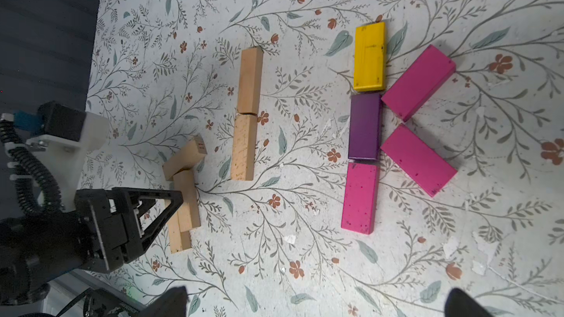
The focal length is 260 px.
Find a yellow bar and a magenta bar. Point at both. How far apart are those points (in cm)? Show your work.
Yellow bar: pixel (369, 57), depth ≈ 25.3 cm
Magenta bar: pixel (360, 198), depth ≈ 24.6 cm
Gap across the image ≈ 12.8 cm
Depth gap = 25.3 - 24.6 = 0.7 cm
Distance = √(gap across the image² + depth gap²) = √(12.8² + 0.7²) = 12.8 cm
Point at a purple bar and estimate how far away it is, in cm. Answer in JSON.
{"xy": [364, 127], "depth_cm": 25.0}
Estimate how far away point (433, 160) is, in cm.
22.0
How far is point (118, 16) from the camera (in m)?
0.504
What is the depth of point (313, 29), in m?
0.303
